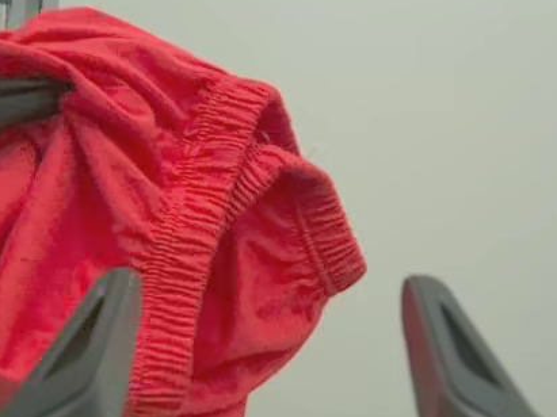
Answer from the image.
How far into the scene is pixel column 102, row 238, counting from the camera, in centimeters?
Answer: 18.2 centimeters
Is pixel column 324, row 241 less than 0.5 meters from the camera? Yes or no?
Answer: yes
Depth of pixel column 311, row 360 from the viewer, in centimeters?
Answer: 77.2 centimeters
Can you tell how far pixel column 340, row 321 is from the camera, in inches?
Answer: 29.5 inches
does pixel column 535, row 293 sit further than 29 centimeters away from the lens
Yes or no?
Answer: yes
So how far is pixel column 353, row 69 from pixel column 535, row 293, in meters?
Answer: 0.296 meters
